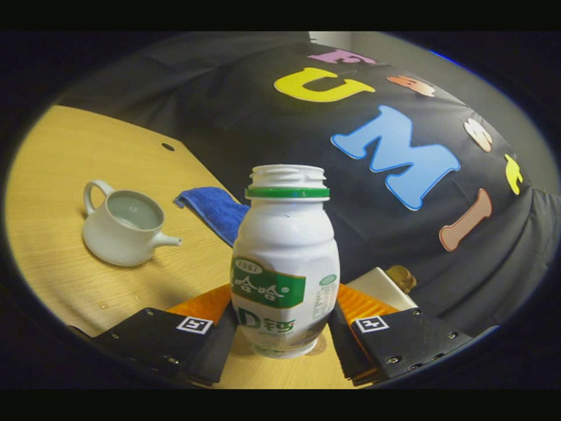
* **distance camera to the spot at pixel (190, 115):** 527 mm
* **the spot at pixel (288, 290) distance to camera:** 74 mm
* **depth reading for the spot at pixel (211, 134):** 570 mm
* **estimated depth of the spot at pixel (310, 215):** 83 mm
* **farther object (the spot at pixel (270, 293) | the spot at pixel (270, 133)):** the spot at pixel (270, 133)
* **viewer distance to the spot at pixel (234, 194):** 567 mm
